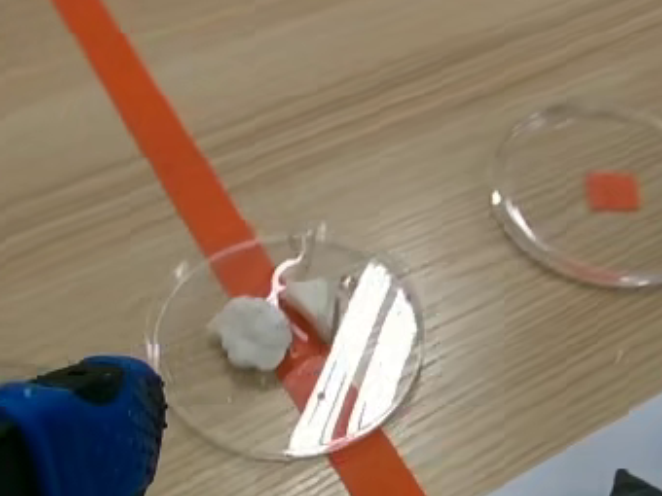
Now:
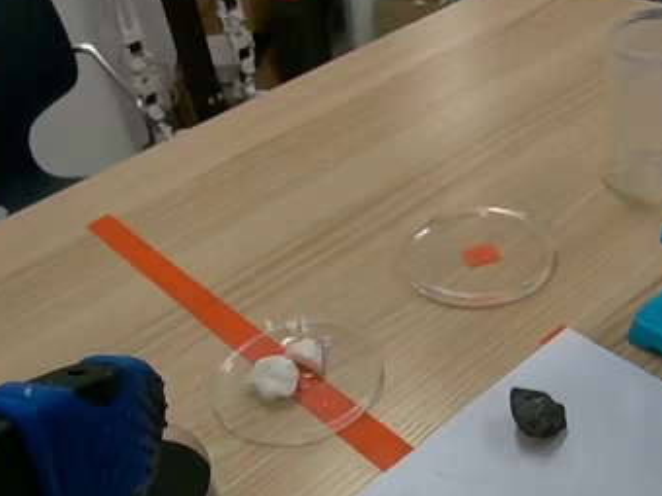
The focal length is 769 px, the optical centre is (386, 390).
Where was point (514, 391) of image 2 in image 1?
[622, 481]
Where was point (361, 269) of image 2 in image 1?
[426, 164]
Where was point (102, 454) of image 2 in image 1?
on the gripper
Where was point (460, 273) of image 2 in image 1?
[574, 214]
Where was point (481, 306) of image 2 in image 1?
[594, 284]
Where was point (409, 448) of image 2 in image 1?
out of view
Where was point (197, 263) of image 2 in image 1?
[185, 85]
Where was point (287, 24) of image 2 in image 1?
out of view
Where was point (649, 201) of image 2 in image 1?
out of view
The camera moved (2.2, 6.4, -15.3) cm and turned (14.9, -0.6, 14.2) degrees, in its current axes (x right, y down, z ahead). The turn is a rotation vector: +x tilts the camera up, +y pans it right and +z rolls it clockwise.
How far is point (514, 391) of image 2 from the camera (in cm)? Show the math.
Same point in image 1: (622, 481)
Lens distortion: small
With the camera's turn undone = (622, 481) rotated by (-14.9, 0.6, -14.2) degrees = (686, 626)
Disparity in y = 626 - 391 = 235 px
Pixels from centre = 626 - 390 = 236 px
Depth = (focal length * move down - pixels from centre * move ahead) / disparity = (769 * 6.4 - 236 * (-15.3)) / 235 = (4921.6 - (-3610.8)) / 235 = 8532.4 / 235 = 36.3 cm
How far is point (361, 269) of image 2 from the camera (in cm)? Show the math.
Same point in image 1: (426, 164)
Lens distortion: small
With the camera's turn undone = (426, 164) rotated by (-14.9, 0.6, -14.2) degrees = (402, 364)
Disparity in y = 364 - 269 = 95 px
Pixels from centre = 364 - 390 = -26 px
Depth = (focal length * move down - pixels from centre * move ahead) / disparity = (769 * 6.4 - (-26) * (-15.3)) / 95 = (4921.6 - 397.8) / 95 = 4523.8 / 95 = 47.6 cm
